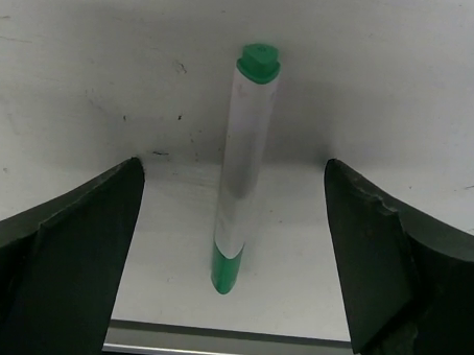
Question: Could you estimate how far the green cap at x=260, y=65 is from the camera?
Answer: ~11.5 cm

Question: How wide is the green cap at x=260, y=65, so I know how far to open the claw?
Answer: ~1.2 cm

